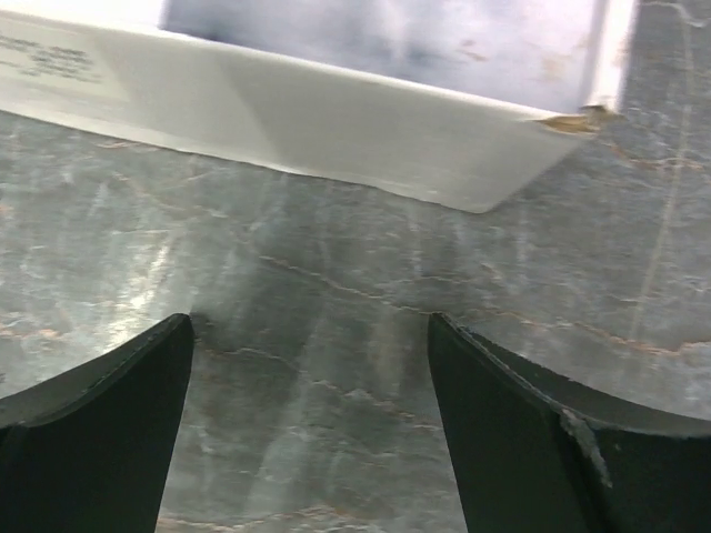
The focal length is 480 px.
What's the camera's distance to the point at [621, 36]? No need to be exact. Reply in plain English.
Depth: 104 millimetres.
depth from camera for the point at [188, 355]
No need to be exact. Reply in plain English.
Roughly 137 millimetres from the viewpoint.
what depth is the point at [426, 201] at
No need to be exact. Reply in plain English.
Close to 160 millimetres.
farther from camera: the point at [670, 117] than the point at [256, 146]?
Yes.
Distance from camera to the point at [208, 415]: does it exceed 60 millimetres?
Yes.
What is the direct line distance between the point at [208, 415] and the point at [426, 201]? No need to be exact. Reply in plain English.
Around 99 millimetres.
What is the distance between the camera and the point at [216, 436]? No need to be exact. Reply in plain English.
I'd say 149 millimetres.
